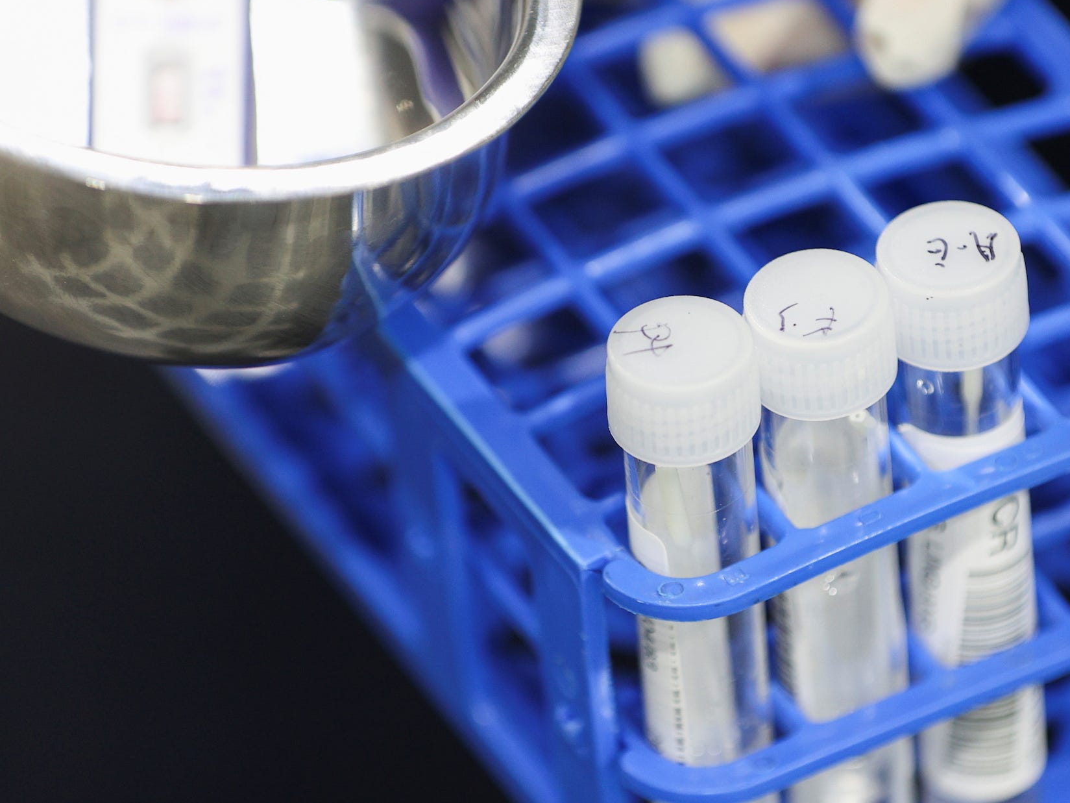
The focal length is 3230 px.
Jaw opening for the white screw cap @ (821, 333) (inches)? 0.7 in
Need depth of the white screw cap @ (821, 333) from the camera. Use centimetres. 37.8 cm
